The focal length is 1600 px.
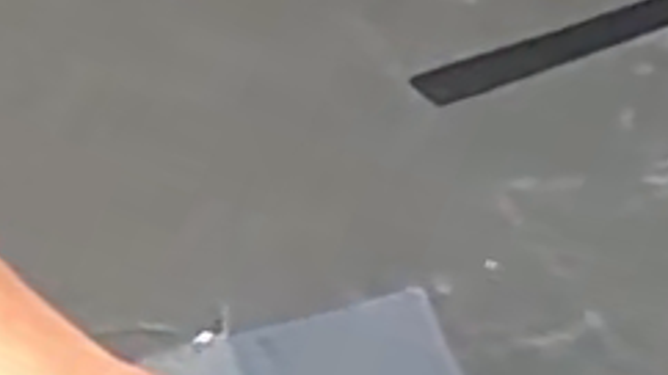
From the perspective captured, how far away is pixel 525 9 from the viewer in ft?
1.559

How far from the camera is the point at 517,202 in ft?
1.367

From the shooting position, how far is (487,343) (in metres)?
0.374

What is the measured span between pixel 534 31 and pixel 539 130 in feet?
0.141

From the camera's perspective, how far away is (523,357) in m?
0.372

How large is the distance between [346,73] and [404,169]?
0.116ft

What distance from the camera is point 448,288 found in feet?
1.257

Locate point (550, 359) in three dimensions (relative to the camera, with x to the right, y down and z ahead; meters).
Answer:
(0.048, 0.039, 0.372)

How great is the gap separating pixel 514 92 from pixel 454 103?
0.065 ft

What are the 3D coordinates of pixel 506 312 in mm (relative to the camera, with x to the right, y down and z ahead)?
(40, 29, 380)

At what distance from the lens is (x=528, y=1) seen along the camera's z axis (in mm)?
478

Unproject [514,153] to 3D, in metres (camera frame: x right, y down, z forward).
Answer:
(0.047, -0.009, 0.432)

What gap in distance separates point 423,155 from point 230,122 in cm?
5.2

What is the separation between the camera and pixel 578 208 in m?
0.419

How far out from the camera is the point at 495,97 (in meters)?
0.446

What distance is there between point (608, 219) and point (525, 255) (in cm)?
3.1

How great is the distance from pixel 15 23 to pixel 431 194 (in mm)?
127

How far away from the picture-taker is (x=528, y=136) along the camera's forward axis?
438 millimetres
